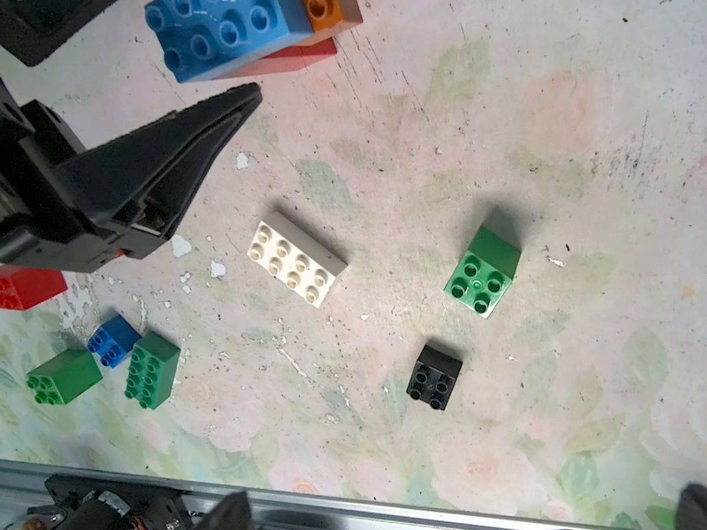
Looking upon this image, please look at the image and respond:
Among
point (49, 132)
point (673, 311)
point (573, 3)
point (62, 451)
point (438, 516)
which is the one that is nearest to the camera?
point (49, 132)

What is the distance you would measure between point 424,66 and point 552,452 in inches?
10.82

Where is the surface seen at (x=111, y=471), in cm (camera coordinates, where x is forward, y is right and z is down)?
(60.7, -26.3, 21.7)

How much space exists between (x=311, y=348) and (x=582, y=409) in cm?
21.6

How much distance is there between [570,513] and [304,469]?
244 mm

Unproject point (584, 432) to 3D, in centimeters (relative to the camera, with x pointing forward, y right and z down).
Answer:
(31.3, 17.0, 11.5)

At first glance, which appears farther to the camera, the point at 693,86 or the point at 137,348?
the point at 137,348

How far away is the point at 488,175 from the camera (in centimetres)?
27.4

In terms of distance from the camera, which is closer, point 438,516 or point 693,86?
point 693,86

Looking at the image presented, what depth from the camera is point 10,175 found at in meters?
0.19

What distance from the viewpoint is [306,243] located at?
13.57 inches

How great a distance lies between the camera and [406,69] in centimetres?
27.3

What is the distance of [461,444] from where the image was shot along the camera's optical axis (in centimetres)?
36.8

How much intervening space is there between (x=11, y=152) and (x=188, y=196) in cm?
5.8

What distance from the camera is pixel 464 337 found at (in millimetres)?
327

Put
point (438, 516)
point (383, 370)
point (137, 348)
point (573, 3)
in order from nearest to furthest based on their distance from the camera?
point (573, 3)
point (383, 370)
point (438, 516)
point (137, 348)

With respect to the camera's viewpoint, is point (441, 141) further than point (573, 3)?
Yes

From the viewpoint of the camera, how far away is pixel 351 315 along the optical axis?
14.37 inches

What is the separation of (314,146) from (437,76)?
9.8 cm

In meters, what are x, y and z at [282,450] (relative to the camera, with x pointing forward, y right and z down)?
(0.466, -0.061, 0.162)

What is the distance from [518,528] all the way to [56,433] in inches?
20.76

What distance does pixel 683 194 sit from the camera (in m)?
0.23

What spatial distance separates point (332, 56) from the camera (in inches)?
11.30
